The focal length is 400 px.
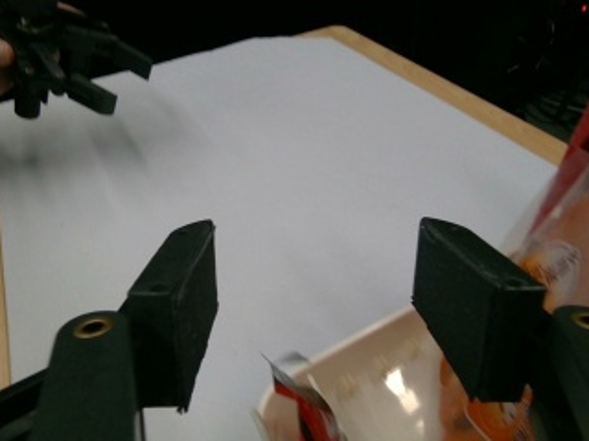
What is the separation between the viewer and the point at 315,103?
0.508 m

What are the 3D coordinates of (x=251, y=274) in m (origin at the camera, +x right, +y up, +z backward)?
(-0.035, -0.044, -0.323)

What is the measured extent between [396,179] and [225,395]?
0.258 meters

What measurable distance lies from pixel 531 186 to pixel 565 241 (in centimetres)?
24.3

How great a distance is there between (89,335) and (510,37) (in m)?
1.781

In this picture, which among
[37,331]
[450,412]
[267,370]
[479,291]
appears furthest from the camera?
[37,331]

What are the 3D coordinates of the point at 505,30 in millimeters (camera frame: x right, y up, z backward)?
(772, 699, -1479)

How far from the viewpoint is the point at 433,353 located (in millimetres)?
268

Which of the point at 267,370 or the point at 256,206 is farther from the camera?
the point at 256,206

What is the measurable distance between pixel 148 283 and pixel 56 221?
0.360 meters

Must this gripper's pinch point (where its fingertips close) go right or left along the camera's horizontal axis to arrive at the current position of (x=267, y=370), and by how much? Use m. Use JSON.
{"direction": "left", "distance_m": 0.023}

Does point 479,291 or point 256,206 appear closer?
point 479,291

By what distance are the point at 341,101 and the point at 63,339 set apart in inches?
19.22

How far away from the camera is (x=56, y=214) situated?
37.7cm

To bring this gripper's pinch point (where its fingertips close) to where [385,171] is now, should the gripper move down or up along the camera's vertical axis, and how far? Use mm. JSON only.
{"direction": "up", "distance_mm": 56}

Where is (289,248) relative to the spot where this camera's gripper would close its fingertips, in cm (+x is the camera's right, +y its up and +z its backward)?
(-1.0, -1.8, -22.8)

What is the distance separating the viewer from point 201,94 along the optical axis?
532 millimetres

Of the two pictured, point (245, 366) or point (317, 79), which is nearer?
point (245, 366)

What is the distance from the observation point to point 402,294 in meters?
0.306

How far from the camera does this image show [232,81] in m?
0.555

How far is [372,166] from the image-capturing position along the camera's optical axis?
41.6 cm

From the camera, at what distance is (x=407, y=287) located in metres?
0.311

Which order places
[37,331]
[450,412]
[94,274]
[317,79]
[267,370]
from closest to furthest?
[450,412]
[267,370]
[37,331]
[94,274]
[317,79]

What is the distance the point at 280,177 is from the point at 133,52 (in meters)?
0.199

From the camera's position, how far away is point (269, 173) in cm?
41.2

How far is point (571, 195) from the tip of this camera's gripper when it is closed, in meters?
0.142

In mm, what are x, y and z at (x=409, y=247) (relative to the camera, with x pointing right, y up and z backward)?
(96, -22, -339)
